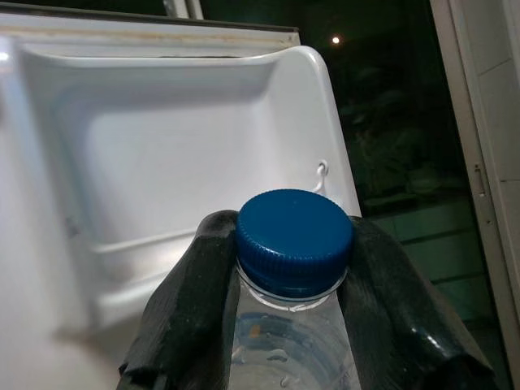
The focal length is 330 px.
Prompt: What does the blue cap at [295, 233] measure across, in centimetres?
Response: Approximately 2.6 centimetres.

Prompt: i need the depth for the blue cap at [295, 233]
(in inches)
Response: Maybe 3.0 inches.

